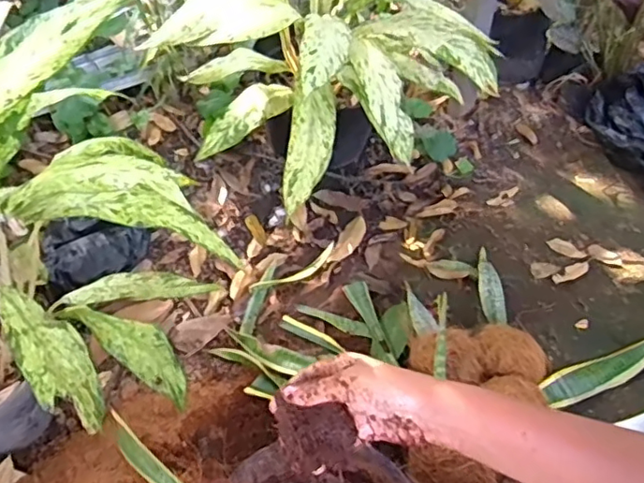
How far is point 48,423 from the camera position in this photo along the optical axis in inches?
38.77

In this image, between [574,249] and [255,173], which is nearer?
[574,249]

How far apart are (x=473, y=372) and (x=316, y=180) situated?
0.41 meters

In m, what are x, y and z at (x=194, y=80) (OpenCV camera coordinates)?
(-0.271, -0.344, 1.233)

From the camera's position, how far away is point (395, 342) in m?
1.03

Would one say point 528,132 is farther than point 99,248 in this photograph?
Yes

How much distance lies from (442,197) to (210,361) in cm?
60.9

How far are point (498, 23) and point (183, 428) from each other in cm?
121.3

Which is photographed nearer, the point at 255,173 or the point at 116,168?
the point at 116,168

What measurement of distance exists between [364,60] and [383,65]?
3.1 cm

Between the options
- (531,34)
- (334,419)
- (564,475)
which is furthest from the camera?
(531,34)

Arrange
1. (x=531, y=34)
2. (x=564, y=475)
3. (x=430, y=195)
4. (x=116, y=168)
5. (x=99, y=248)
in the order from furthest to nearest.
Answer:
(x=531, y=34), (x=430, y=195), (x=99, y=248), (x=116, y=168), (x=564, y=475)

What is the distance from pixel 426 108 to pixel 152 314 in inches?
31.94

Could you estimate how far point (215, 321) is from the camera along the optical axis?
43.64 inches

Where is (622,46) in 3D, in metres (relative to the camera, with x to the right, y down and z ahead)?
(0.715, -0.466, 1.392)

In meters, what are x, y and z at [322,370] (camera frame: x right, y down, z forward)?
(0.000, 0.106, 0.492)

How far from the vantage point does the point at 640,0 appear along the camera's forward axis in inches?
50.15

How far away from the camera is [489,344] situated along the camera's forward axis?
94.0 centimetres

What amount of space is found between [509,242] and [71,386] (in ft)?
2.84

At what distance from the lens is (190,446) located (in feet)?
3.13

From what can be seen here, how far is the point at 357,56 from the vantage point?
0.92m

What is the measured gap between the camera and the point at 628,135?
1293mm

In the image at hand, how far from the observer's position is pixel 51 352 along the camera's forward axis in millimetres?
666
